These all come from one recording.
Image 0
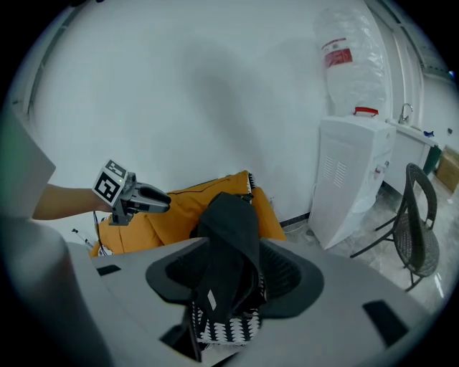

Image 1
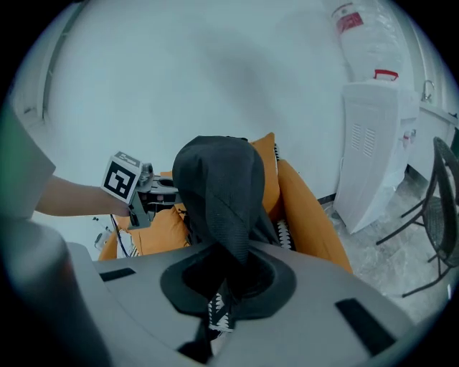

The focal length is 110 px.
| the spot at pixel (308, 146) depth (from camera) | 50 cm. |
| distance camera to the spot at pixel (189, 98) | 41 cm. |
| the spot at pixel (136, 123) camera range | 47 cm. |
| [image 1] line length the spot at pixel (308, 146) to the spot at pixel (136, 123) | 99 cm. |
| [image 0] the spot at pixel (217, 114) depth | 43 cm. |
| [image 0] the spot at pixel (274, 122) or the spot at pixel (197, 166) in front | The spot at pixel (274, 122). |
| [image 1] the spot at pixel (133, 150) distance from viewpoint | 58 cm. |
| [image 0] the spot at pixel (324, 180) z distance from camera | 52 cm. |
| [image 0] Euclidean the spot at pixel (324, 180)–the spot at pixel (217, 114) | 68 cm. |
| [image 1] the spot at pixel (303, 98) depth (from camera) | 37 cm. |
